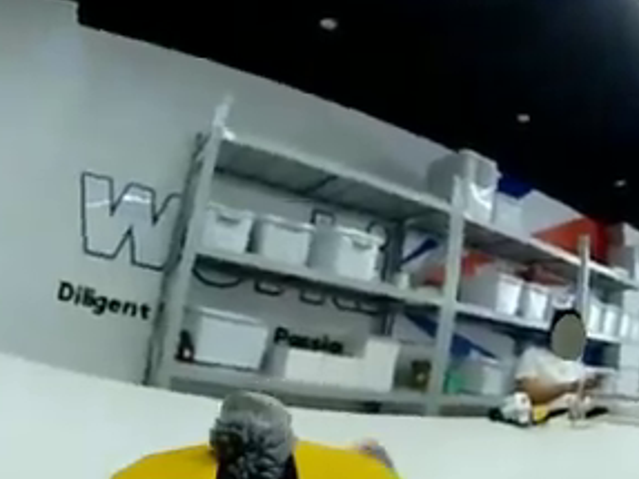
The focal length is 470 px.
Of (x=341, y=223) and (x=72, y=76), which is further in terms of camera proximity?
(x=341, y=223)

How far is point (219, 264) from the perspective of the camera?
267.3 centimetres

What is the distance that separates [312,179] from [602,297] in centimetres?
371.4

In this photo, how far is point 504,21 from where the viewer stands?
2.336 metres

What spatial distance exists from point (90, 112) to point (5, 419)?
2.480 metres

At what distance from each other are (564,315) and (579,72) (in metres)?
1.543

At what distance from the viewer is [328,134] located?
3237 millimetres

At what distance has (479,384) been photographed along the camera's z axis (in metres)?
2.833

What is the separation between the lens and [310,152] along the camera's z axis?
3.143 m

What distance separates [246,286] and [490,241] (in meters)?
1.766

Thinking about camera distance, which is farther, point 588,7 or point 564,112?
point 564,112

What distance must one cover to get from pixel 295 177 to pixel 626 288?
3.848 m

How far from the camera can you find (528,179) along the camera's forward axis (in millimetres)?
4108

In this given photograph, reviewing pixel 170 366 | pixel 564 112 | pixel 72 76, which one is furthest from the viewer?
pixel 564 112

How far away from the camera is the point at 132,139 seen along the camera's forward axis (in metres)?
2.596

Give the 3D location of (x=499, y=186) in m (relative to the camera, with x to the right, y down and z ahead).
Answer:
(1.644, -0.472, 4.049)

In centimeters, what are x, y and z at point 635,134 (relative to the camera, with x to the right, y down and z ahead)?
(259.5, -81.4, 313.1)

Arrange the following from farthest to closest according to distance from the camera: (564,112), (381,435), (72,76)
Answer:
(564,112) > (72,76) > (381,435)

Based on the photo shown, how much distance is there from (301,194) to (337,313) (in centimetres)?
79.4

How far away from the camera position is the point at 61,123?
7.800ft

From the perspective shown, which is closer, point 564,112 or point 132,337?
point 132,337

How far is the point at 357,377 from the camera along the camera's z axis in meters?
2.560

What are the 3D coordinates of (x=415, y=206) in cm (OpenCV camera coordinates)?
(59.3, -20.3, 287.2)
